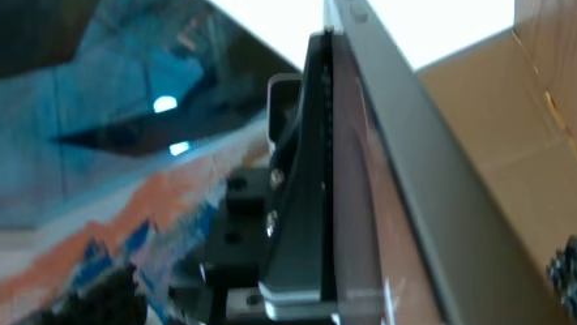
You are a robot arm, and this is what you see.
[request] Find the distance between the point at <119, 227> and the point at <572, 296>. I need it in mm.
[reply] 1094
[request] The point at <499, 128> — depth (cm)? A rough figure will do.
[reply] 71
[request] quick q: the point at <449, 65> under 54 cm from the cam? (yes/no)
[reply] no
